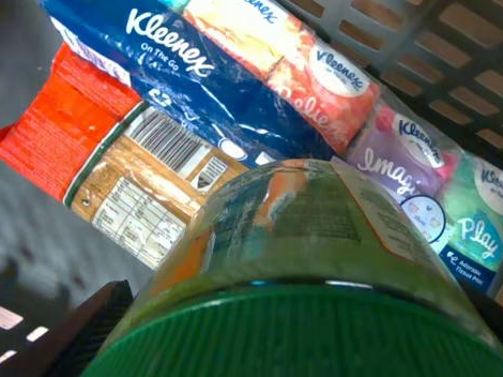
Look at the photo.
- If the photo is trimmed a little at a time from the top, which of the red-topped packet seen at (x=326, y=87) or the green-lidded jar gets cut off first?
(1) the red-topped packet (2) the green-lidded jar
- 1
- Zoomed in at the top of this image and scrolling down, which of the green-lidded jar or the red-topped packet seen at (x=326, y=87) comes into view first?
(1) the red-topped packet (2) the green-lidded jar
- 1
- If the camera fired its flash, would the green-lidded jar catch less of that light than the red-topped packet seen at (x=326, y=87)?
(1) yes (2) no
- 2
